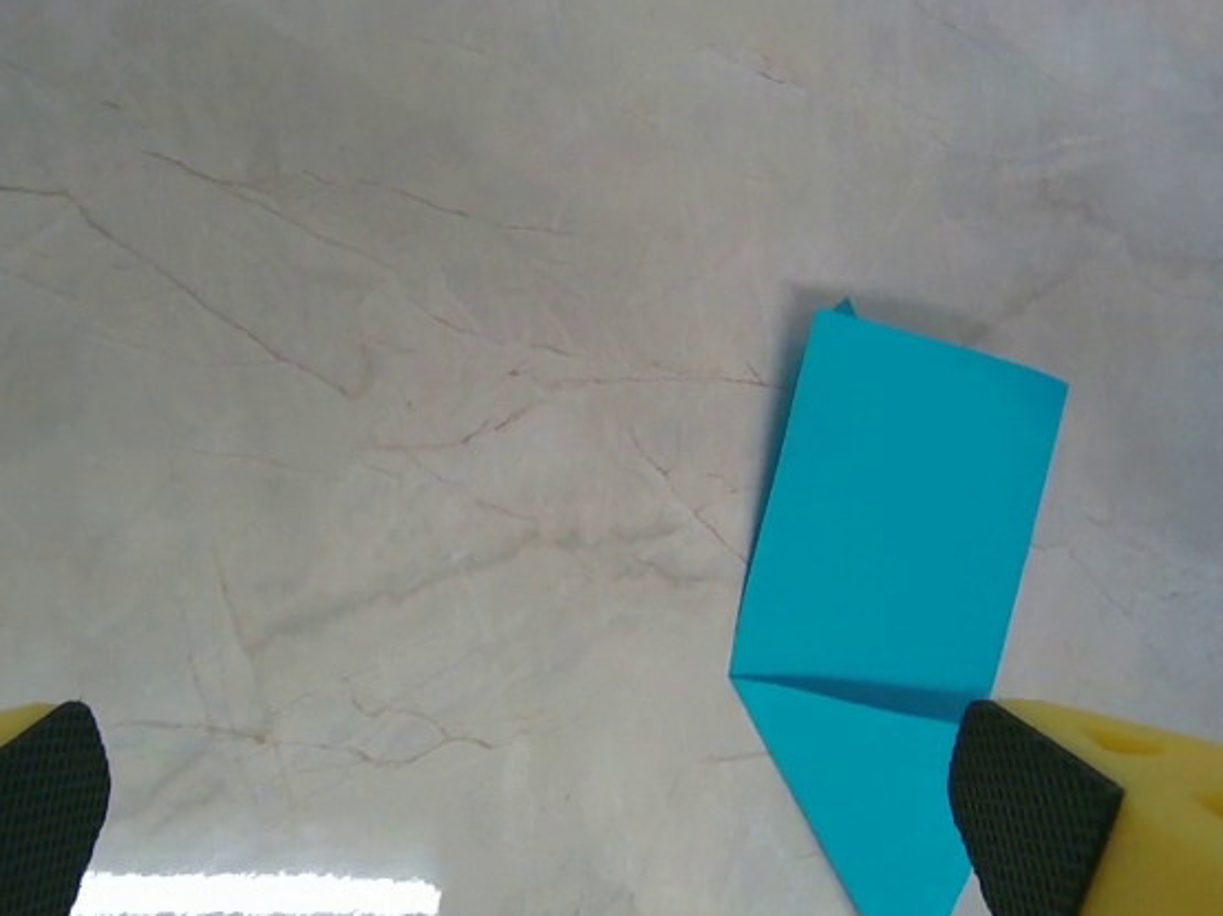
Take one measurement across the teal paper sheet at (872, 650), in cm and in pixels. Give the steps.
Actual span ≈ 15.0 cm
Edges: (830, 858), (935, 341)
Span in the image = √((935 - 830)² + (858 - 341)²) = 528 px
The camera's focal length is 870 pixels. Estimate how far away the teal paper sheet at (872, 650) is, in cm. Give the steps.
Distance from the camera = focal length · actual span / span in the image = 870 · 15.0 / 528 = 24.7 cm
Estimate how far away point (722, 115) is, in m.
0.219
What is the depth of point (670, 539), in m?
0.215
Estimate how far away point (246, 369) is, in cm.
16.0
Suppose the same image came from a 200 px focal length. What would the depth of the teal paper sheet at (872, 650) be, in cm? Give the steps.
Distance from the camera = focal length · actual span / span in the image = 200 · 15.0 / 528 = 5.7 cm
